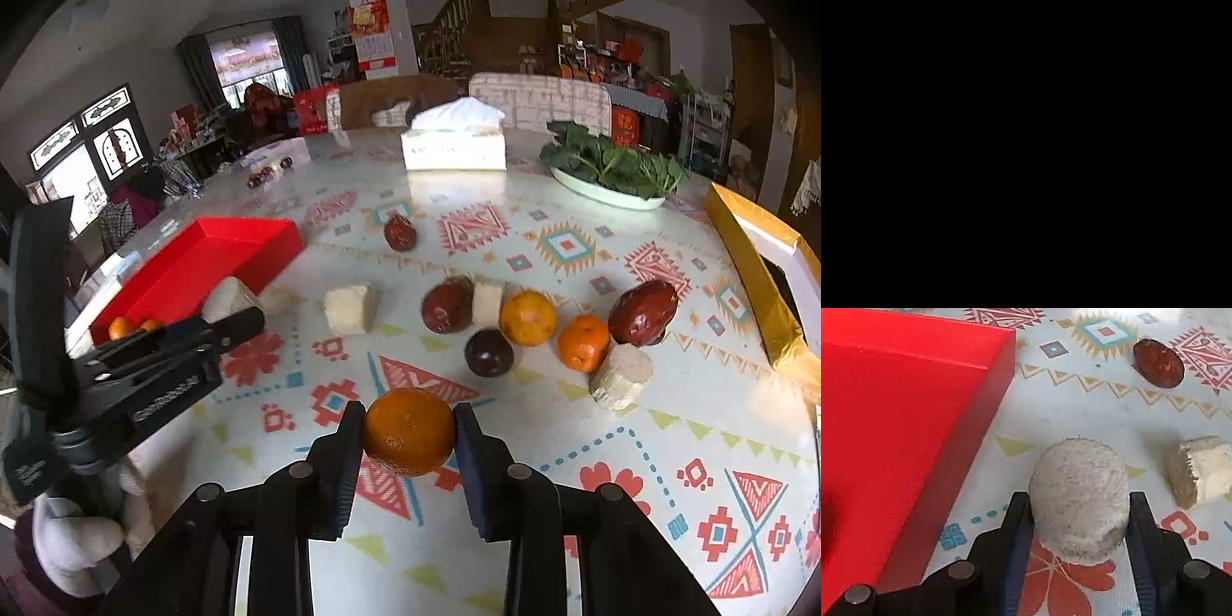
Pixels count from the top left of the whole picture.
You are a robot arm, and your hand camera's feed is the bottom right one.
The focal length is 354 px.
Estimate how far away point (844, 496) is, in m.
0.142
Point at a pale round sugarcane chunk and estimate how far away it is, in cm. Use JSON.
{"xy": [1079, 497], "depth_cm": 9.9}
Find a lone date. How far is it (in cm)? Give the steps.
Location: (1158, 363)
Edge pixels: (1133, 349), (1183, 379)
Size in the image = √((1183 − 1133)² + (379 − 349)²) = 58 px
True size ≈ 4.2 cm
Depth = focal length × true size / size in the image = 354 × 4.2 / 58 = 25.6 cm
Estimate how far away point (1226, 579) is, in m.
0.071
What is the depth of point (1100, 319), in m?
0.310
